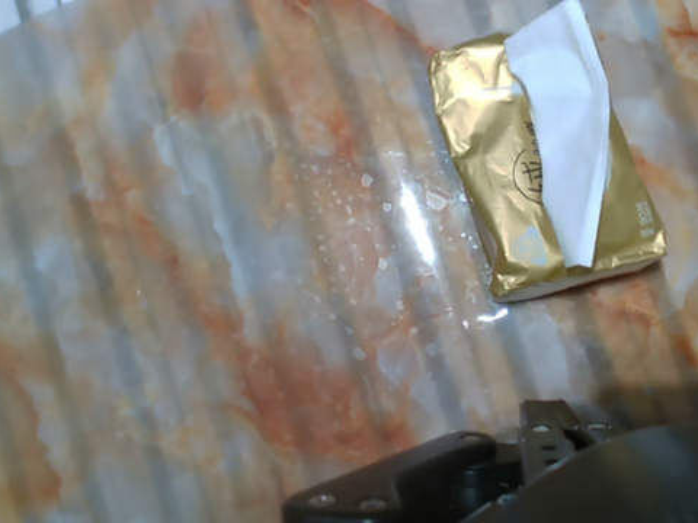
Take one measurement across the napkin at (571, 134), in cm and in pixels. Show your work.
Actual size: about 3.6 cm
Edges: (539, 143), (608, 126)
Apparent size = sqrt((608 - 539)^2 + (143 - 126)^2) = 71 px
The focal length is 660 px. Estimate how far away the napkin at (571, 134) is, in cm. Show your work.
Depth = focal length * actual size / apparent size = 660 * 3.6 / 71 = 33.5 cm
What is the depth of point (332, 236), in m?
0.40
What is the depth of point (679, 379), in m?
0.38
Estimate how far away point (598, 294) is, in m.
0.38
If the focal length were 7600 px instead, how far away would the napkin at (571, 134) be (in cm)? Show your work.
Depth = focal length * actual size / apparent size = 7600 * 3.6 / 71 = 385.4 cm
